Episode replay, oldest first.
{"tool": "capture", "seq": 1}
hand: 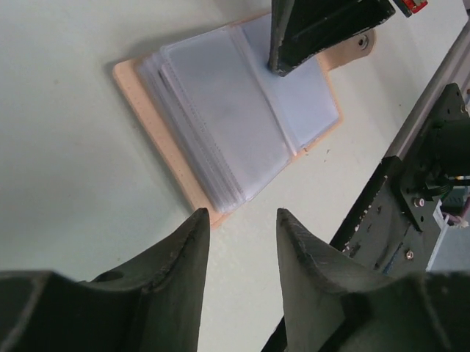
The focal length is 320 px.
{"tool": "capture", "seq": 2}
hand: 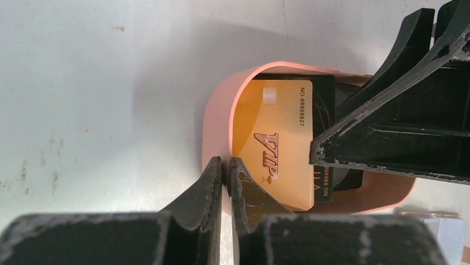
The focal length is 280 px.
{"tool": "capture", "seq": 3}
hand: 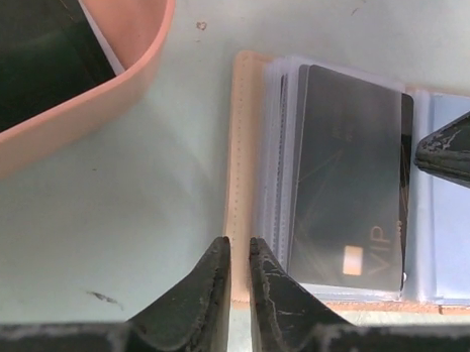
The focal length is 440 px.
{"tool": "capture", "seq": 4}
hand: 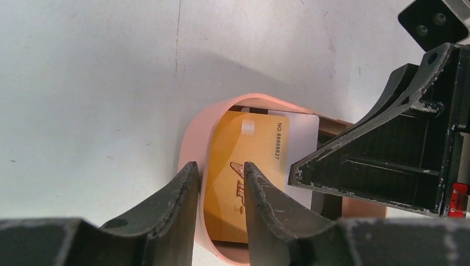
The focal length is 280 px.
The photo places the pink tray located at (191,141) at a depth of 17.9 centimeters.
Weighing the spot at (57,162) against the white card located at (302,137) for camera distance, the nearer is the spot at (57,162).
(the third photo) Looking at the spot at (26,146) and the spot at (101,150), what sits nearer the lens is the spot at (26,146).
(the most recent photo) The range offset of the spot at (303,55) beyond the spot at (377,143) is 8.5 centimeters.
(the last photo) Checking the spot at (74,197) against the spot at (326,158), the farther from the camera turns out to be the spot at (326,158).
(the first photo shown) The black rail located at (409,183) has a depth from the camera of 31.1 centimeters.
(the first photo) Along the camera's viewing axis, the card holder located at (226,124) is 18.5 centimeters out.
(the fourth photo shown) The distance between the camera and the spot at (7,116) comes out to 13.4 centimeters.
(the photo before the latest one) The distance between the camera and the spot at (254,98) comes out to 18.1 centimeters.
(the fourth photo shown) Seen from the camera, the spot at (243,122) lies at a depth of 19.0 centimeters.
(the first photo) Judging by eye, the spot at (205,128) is 17.5 centimeters from the camera.
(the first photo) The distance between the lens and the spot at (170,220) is 18.1 centimeters.
